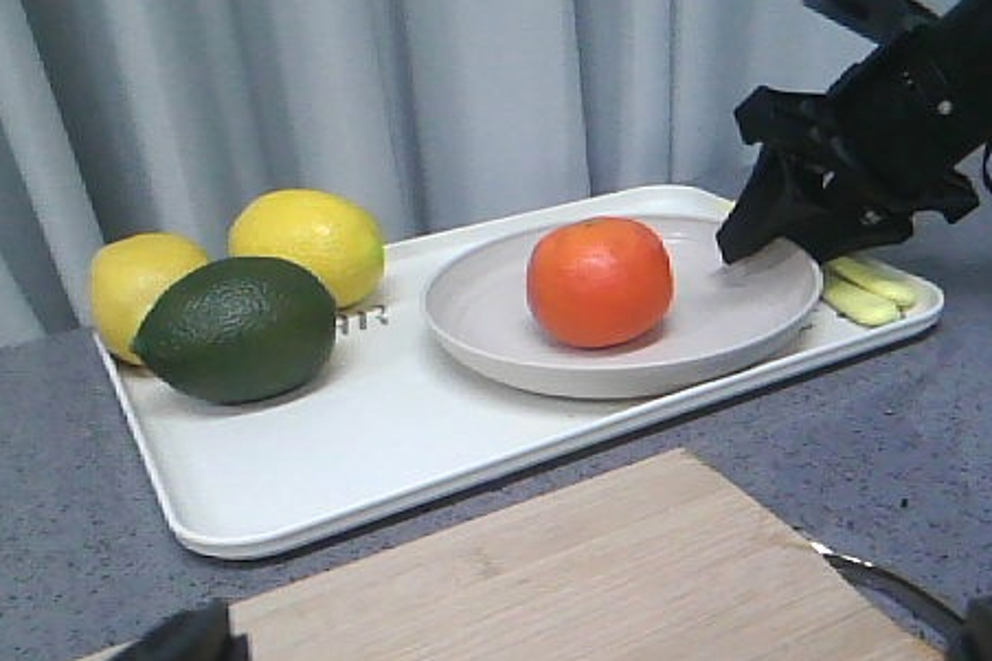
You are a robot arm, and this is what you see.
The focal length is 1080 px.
- Edge to edge, how wide is the glossy red-orange orange?
- 6.8 centimetres
- Tell me: the white tray at pixel (400, 427) or the plate at pixel (736, 315), which is nearer the camera?
- The white tray
